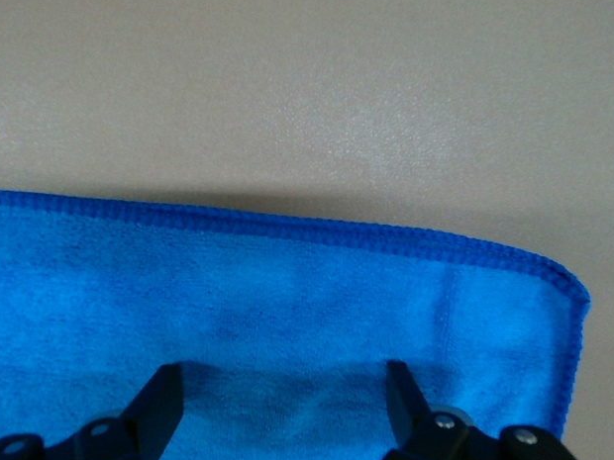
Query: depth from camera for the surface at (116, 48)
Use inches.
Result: ~5.4 inches.
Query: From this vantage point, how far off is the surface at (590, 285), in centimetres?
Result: ~15.0 centimetres.
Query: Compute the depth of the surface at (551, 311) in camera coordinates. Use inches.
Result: ~5.7 inches.
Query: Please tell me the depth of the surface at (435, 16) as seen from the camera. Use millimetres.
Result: ~137 millimetres.
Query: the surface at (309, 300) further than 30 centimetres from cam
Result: No.
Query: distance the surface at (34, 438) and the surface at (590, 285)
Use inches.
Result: ~7.7 inches.
